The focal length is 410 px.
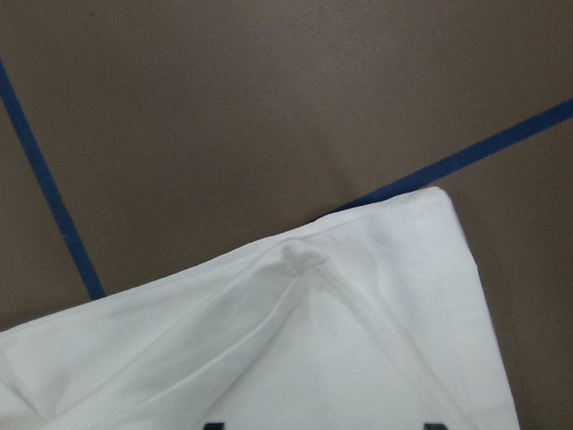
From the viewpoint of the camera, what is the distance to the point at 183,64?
25.9 centimetres

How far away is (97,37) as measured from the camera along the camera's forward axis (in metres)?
0.264

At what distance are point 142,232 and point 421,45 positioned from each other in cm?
20.4

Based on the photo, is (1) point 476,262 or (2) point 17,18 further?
(2) point 17,18

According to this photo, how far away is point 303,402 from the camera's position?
24.3 centimetres

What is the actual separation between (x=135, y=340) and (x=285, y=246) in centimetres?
10.8

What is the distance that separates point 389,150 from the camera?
0.246 m

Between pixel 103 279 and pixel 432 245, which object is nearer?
pixel 432 245

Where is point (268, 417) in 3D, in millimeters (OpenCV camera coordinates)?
(-12, 120, 244)

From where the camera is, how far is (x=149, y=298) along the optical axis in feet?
0.827

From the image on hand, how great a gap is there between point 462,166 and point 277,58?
12.8 centimetres

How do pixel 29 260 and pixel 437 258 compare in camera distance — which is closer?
pixel 437 258

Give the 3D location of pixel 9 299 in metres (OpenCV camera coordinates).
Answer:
(-0.176, 0.054, 0.261)

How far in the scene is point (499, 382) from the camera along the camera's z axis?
0.233 meters

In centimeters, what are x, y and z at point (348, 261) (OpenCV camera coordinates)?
(3.6, 2.8, 24.2)

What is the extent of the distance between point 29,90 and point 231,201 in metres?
0.151

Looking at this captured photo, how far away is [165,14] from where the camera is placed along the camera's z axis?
261 millimetres

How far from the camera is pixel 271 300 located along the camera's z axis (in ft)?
0.807

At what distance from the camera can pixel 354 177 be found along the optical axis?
0.810 ft

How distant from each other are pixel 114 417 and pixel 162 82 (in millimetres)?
207

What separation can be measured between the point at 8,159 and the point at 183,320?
154mm
